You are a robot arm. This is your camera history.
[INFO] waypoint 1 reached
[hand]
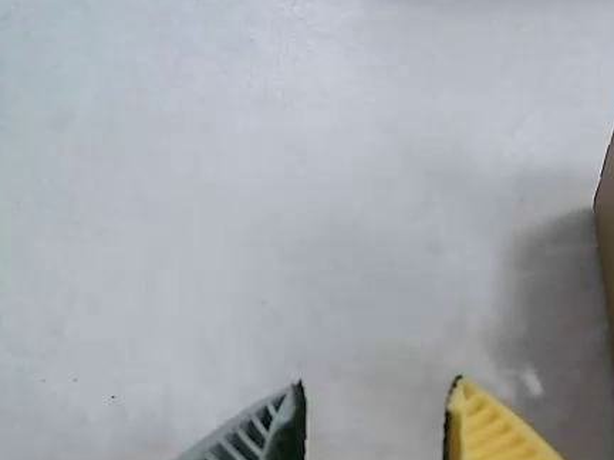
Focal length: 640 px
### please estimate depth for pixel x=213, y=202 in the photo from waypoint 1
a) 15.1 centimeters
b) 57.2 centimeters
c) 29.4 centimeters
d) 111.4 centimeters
c

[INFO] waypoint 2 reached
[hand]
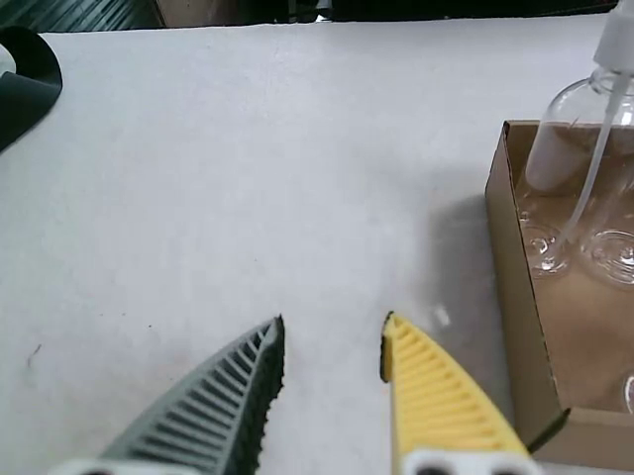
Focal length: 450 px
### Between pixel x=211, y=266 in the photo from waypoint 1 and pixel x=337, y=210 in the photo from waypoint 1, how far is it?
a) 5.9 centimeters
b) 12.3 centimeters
a

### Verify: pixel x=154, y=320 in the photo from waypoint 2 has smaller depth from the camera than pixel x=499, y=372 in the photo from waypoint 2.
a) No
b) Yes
a

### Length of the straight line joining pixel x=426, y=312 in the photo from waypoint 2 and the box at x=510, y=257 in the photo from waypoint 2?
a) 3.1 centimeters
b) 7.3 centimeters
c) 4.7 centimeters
c

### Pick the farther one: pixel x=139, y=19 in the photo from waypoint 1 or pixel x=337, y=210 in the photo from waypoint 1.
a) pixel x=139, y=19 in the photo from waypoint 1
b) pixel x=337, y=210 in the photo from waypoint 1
a

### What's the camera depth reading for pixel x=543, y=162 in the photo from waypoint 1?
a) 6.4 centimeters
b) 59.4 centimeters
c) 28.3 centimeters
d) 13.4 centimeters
c

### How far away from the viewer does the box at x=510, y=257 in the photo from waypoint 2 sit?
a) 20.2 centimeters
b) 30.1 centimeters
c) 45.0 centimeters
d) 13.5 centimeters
a

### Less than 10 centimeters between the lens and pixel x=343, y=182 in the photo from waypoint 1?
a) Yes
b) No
b

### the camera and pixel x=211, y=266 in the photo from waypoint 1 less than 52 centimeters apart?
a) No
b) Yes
b

